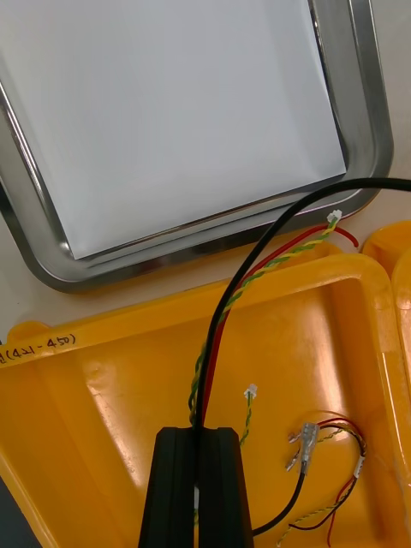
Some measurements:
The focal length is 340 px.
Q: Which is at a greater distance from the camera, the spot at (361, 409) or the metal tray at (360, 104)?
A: the spot at (361, 409)
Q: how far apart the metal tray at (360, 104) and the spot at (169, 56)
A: about 0.125 m
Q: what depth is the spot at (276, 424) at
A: about 0.302 m
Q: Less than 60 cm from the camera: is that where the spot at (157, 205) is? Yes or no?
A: yes
